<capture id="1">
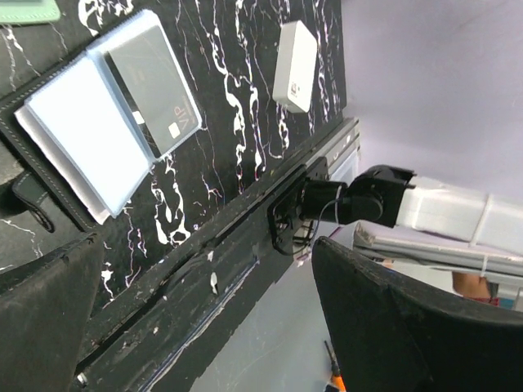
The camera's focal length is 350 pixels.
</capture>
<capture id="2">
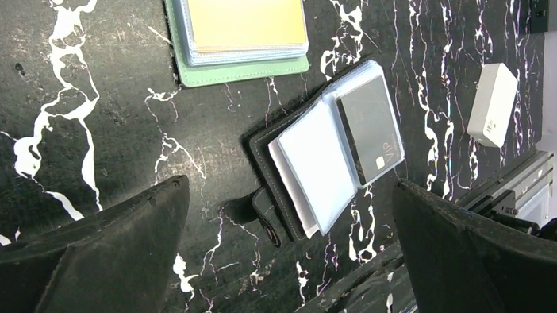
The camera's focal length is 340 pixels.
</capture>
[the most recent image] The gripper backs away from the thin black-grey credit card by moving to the left.
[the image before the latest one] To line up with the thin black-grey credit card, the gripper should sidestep left.
